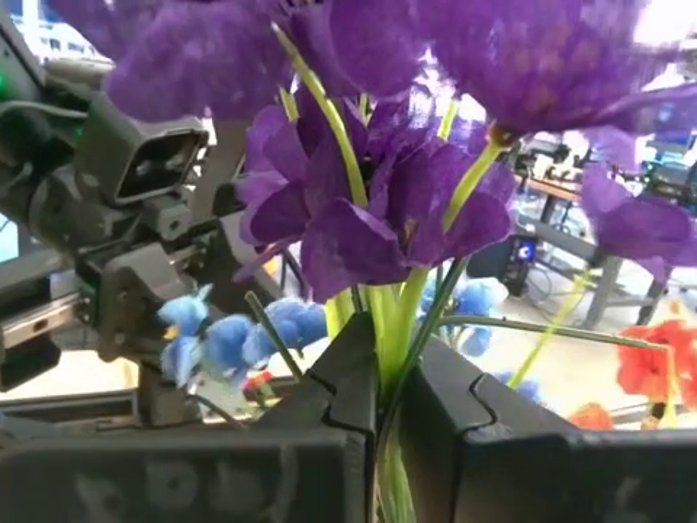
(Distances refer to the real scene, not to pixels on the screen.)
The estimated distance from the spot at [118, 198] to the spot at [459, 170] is 191 millimeters.
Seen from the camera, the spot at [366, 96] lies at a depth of 88 millimeters.
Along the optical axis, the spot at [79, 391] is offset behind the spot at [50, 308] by 307 millimeters.
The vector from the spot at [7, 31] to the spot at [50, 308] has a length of 136 millimeters.
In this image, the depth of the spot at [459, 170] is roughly 85 millimeters.
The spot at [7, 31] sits 219 millimeters from the camera.
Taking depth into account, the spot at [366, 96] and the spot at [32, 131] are 223 millimeters apart.
